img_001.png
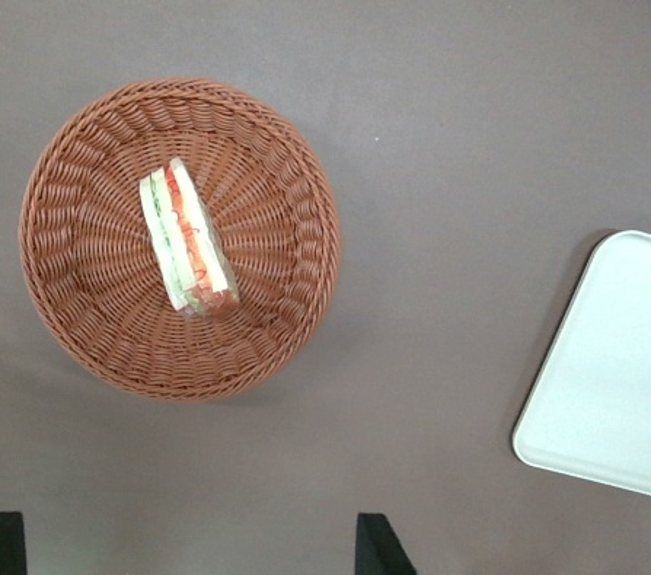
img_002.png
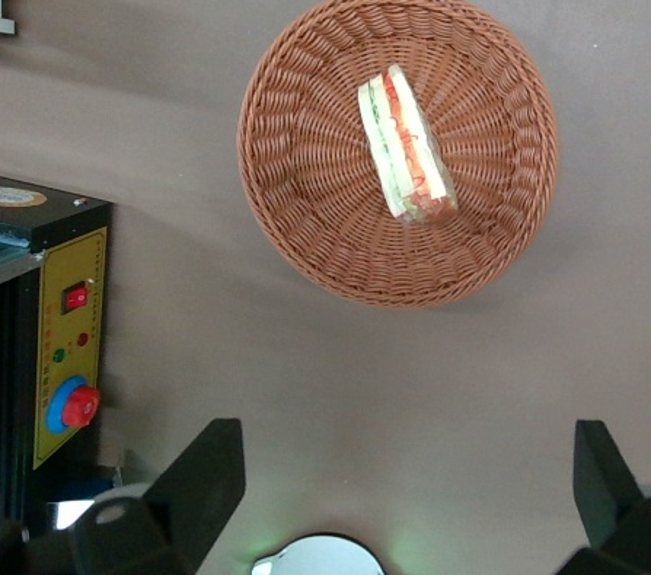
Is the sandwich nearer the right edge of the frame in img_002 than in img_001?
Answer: yes
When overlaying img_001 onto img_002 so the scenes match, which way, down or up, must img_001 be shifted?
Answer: up
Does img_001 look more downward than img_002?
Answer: no
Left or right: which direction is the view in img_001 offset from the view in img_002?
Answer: right
